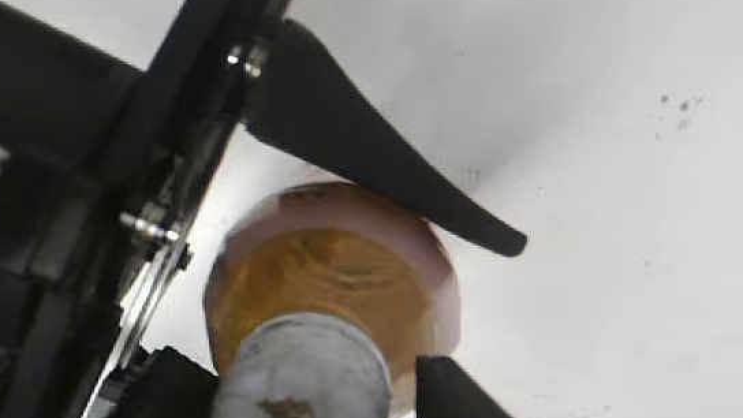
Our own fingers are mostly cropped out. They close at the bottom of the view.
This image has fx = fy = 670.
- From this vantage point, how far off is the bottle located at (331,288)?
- 14.1 cm.
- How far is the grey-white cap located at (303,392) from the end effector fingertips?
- 1.6 cm.
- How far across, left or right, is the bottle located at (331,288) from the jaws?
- Right 0.7 cm.
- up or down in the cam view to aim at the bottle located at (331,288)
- Up.
